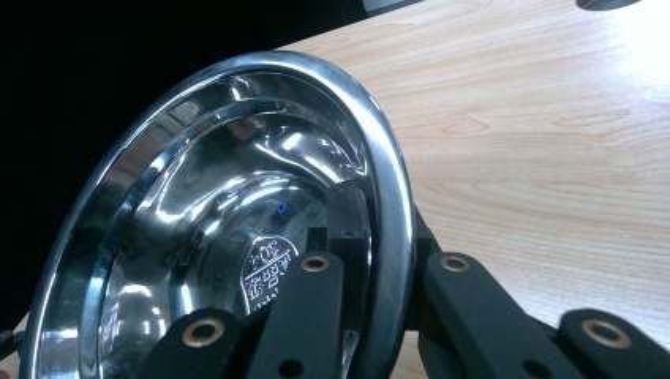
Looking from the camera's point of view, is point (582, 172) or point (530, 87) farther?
point (530, 87)

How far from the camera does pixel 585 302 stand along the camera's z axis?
148 millimetres

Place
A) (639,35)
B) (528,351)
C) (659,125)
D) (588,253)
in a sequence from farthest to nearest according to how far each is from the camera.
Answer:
(639,35) > (659,125) > (588,253) > (528,351)

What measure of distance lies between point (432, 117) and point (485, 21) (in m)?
0.125

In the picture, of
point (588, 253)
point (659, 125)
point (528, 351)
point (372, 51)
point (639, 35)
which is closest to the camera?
point (528, 351)

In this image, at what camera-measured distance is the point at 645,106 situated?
7.43 inches

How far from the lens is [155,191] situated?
0.187 m

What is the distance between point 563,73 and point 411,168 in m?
0.120

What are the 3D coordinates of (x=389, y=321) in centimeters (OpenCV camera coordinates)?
(1.2, 2.8, 7.2)

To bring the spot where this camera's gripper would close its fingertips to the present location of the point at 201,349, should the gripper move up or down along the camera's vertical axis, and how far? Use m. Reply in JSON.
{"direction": "down", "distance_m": 0.019}

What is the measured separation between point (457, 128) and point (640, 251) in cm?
13.0

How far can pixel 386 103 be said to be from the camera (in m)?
0.310

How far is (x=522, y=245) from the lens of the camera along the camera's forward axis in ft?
0.576

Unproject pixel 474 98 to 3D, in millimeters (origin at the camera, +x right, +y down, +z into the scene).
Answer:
(106, -68, 258)

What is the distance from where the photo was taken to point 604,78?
0.699 feet

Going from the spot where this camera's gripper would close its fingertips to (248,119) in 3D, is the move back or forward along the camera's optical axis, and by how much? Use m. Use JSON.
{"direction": "forward", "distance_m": 0.061}

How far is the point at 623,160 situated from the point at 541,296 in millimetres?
86

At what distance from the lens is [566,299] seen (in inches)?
5.99

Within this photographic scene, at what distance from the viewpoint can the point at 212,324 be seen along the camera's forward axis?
6.0cm

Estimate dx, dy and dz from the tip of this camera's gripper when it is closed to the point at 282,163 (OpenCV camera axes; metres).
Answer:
(-0.036, -0.020, 0.066)

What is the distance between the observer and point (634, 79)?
0.202 meters

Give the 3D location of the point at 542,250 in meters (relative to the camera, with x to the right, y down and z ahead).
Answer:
(0.103, 0.030, 0.169)

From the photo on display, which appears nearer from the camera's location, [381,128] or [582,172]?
[381,128]

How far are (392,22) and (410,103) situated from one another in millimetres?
164

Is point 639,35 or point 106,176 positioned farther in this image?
point 639,35

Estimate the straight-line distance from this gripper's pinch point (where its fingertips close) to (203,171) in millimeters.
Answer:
113

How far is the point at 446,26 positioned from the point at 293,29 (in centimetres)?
119.9
